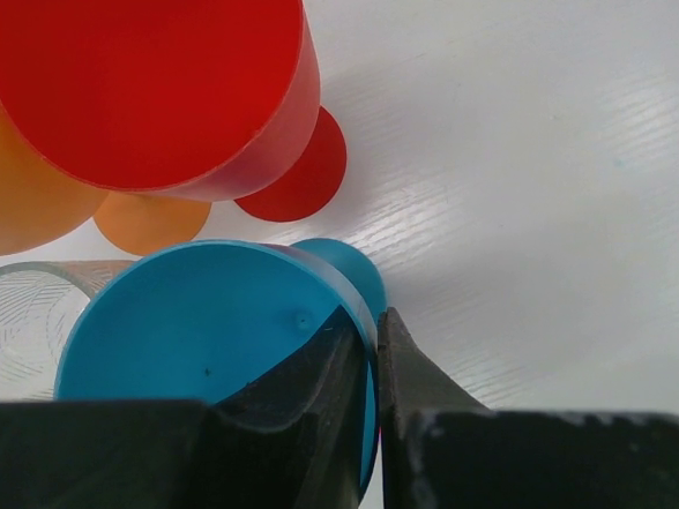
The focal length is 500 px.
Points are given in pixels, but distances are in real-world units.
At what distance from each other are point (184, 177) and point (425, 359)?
83 millimetres

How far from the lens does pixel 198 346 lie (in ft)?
0.54

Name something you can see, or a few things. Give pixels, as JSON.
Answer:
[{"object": "clear glass", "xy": [8, 327]}, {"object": "blue wine glass", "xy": [203, 322]}]

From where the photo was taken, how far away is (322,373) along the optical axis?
93 mm

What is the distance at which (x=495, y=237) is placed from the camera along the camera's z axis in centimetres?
27.9

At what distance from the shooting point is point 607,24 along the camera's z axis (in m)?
0.27

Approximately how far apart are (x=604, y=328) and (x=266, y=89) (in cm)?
23.1

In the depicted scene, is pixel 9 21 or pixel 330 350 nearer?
pixel 330 350

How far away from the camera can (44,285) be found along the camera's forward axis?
8.84 inches

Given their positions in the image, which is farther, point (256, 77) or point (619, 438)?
point (256, 77)

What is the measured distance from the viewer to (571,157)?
274 mm

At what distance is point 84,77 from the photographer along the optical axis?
147mm

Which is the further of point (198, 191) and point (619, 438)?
point (198, 191)

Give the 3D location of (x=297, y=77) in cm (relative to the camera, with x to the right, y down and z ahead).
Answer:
(-1.1, -4.6, 13.2)

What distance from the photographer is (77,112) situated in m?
0.14

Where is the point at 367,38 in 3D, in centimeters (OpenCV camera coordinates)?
(1.7, -12.6, 29.1)

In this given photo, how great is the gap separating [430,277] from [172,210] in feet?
0.51

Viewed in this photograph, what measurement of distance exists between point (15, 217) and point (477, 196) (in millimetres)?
215
